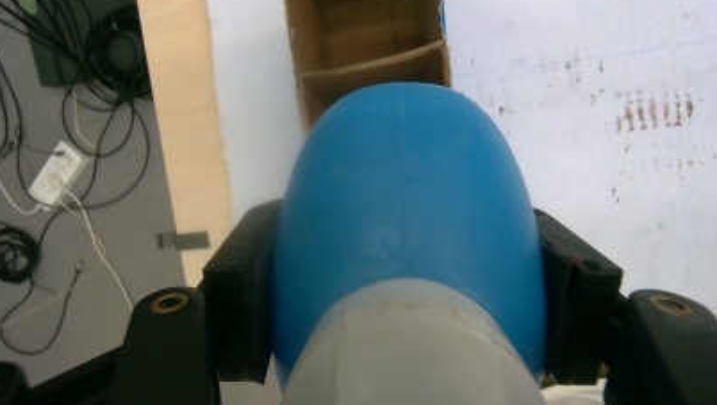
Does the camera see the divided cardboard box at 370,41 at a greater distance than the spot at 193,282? No.
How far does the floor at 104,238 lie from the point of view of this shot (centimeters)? Approximately 125.1 centimeters.
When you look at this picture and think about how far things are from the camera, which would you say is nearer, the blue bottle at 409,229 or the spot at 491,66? The blue bottle at 409,229.
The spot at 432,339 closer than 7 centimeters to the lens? Yes.
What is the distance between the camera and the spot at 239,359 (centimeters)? Approximately 7.4 centimeters.
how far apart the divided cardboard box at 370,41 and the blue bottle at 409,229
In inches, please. Approximately 14.5 inches.
